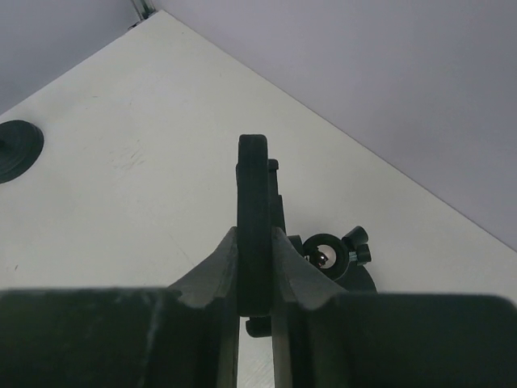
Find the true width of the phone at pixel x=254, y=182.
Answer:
1.3 centimeters.
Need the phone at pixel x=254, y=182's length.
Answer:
7.1 centimeters.
